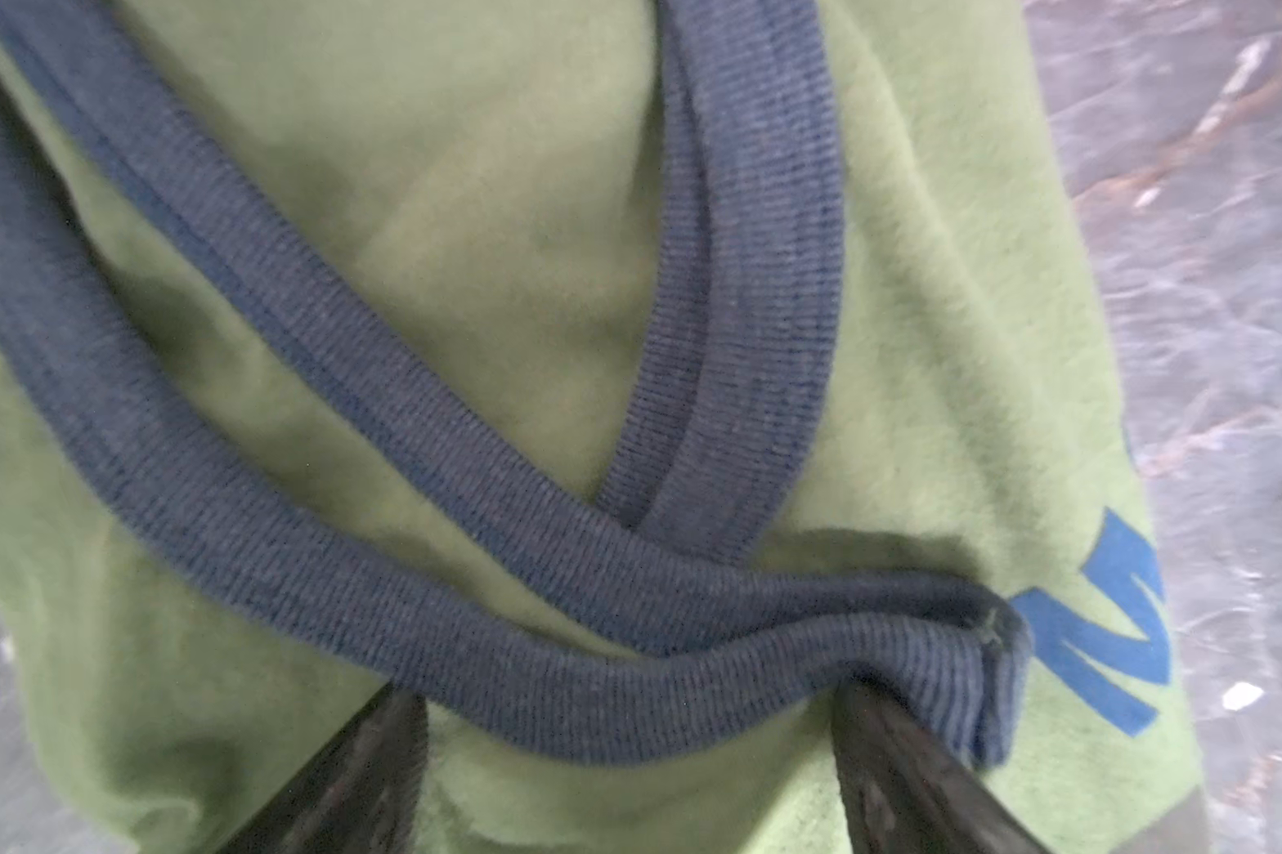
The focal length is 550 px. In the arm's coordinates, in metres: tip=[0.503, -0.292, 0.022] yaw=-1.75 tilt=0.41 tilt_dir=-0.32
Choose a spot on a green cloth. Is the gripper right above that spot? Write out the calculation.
Green cloth: at (418, 79)
Going straight down, the gripper lands at: (627, 718)
Gap right in the image: about -0.030 m
Gap up in the image: about 0.094 m
Image right, in the arm's axes = (cos(yaw), sin(yaw)) = (cos(-1.75), sin(-1.75)) = (-0.178, -0.984)
Image up, in the arm's axes = (-sin(yaw), cos(yaw)) = (0.984, -0.178)
Move = gap right * image right + gap up * image up = -0.030 * (-0.178, -0.984) + 0.094 * (0.984, -0.178) = (0.098, 0.013) m
Target = tip + move = (0.503, -0.292) + (0.098, 0.013) = (0.601, -0.279) m
Length of the move = sqrt(0.098^2 + 0.013^2) = 0.099 m
Lined up (within 0.02 m)? 0.099 >= 0.02, so no
